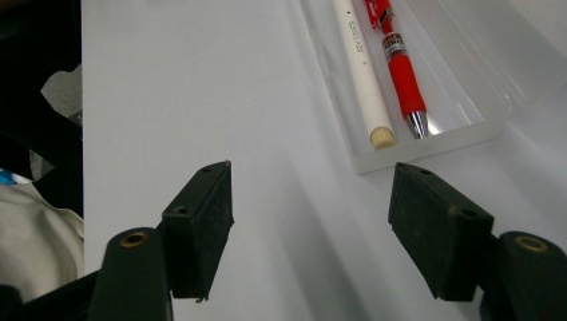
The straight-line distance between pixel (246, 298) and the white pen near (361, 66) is 13.5 cm.
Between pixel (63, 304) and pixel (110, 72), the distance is 24.9 cm.
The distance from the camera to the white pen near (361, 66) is 16.3 cm.
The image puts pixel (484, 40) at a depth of 16.3 cm.
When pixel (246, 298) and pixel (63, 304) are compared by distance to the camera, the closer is pixel (63, 304).
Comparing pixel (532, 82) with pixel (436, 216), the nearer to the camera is pixel (436, 216).
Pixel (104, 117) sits 23.0 cm from the camera.
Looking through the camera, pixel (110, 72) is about 25.8 cm away.
